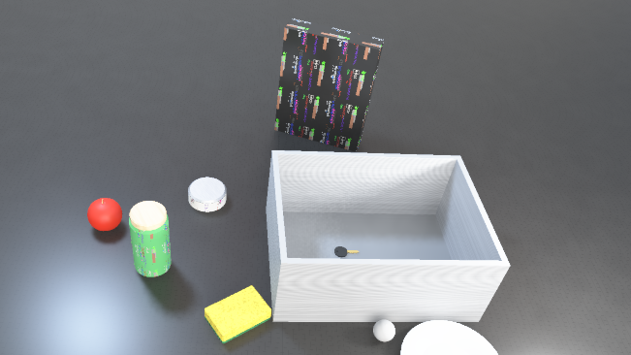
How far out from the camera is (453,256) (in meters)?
1.23

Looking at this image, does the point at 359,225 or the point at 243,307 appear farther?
the point at 359,225

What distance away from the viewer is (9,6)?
184.0 cm

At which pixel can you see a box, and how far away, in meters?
[326, 82], 1.383 meters

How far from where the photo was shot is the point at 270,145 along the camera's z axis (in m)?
1.46

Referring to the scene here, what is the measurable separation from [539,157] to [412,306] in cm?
70.3

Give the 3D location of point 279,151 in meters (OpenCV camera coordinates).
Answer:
(-0.074, -0.052, 1.174)

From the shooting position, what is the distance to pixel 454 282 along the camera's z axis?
103.6cm

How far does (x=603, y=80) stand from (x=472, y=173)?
75.7cm

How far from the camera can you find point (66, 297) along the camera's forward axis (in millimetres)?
1039

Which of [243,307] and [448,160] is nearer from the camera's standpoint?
[243,307]

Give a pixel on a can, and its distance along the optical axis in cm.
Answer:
(206, 194), 124.6 cm

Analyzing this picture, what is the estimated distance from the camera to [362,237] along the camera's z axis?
49.45 inches

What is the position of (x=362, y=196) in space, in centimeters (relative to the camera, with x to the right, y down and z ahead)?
(10.2, 4.2, 127.5)

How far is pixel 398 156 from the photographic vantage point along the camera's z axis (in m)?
1.21

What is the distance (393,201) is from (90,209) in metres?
0.65

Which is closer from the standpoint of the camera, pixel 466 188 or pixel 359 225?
pixel 466 188

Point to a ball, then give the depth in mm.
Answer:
(384, 330), 1041 mm

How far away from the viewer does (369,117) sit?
1609 millimetres

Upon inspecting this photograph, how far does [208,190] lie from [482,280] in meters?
0.59
